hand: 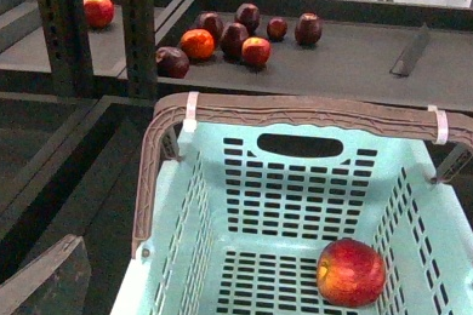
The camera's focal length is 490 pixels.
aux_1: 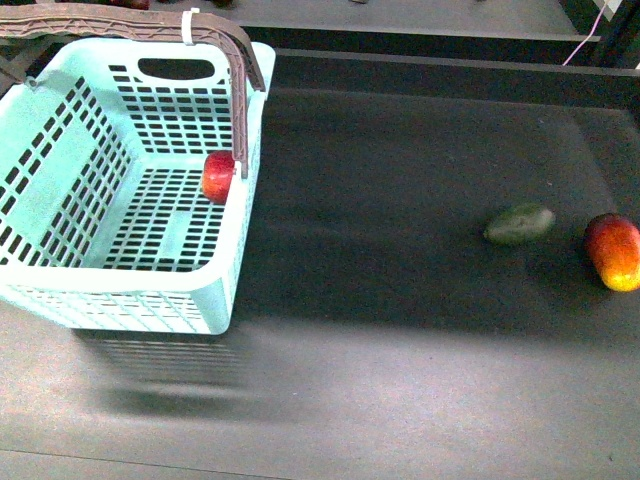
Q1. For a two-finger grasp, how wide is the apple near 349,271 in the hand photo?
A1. 80mm

